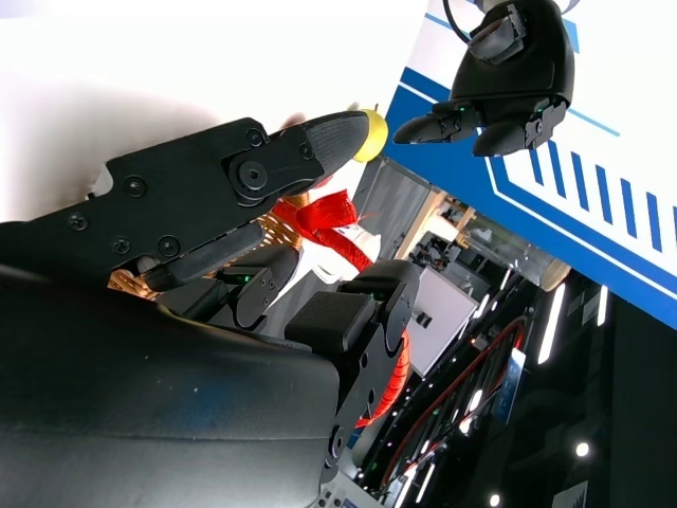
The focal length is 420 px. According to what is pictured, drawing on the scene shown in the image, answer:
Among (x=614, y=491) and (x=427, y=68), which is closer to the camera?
(x=427, y=68)

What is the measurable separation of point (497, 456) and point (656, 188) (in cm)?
422.0

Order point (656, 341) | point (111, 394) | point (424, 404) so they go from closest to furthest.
point (111, 394) < point (656, 341) < point (424, 404)

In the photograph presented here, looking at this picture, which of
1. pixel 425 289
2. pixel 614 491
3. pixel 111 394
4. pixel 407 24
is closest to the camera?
pixel 111 394

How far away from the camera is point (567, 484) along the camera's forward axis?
3346 millimetres

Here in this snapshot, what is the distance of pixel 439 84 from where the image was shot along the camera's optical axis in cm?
118.2

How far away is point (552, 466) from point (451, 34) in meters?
3.822

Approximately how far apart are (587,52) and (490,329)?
5.611 meters

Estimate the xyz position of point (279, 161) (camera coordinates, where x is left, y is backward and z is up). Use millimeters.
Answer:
(13, -88, 20)

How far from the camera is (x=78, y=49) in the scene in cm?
20.4

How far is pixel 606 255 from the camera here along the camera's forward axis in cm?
113.1

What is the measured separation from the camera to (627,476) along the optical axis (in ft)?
9.568

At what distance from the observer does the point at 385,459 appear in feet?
18.985

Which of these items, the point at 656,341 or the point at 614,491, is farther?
the point at 656,341

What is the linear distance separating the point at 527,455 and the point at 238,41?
182.38 inches

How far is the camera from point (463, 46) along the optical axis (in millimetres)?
1089

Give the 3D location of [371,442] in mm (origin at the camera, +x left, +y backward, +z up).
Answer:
(-416, -5727, -2560)

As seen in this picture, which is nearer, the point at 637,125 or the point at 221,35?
the point at 221,35

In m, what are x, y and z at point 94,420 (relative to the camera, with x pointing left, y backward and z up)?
(0.031, -0.051, -0.020)

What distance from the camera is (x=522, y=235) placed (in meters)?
1.255

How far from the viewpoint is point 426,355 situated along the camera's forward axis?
71.98 inches

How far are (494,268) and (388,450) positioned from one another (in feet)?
10.101

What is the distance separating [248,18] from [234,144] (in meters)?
0.260
